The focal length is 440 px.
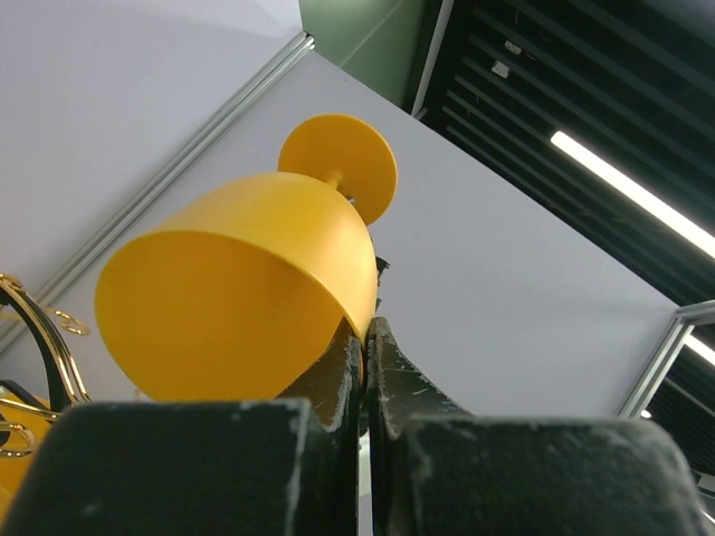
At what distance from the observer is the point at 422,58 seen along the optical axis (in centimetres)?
234.0

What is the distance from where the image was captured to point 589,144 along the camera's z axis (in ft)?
8.819

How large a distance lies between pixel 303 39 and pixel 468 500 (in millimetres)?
1113

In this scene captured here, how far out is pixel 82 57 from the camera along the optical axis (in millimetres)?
617

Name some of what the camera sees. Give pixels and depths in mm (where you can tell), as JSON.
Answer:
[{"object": "rack", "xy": [45, 335], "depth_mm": 308}, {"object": "wine glass", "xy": [239, 297]}]

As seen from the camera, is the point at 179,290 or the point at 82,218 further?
the point at 82,218

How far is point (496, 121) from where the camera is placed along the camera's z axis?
2.867 metres

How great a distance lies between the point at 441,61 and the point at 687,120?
129.9 centimetres

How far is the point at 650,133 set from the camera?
231.2 cm

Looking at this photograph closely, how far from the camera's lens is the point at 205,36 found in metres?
0.779

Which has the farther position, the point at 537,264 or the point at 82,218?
the point at 537,264

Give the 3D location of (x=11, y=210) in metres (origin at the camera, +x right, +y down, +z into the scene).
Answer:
(-0.560, -0.093, 0.687)

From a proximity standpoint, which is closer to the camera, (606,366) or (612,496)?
(612,496)

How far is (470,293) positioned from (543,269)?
17.3 cm

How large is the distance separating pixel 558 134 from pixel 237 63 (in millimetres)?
2406

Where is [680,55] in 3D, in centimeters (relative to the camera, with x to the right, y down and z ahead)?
(139.6, -93.9, 189.7)

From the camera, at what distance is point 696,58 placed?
1.878m

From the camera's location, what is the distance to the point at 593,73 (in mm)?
2313
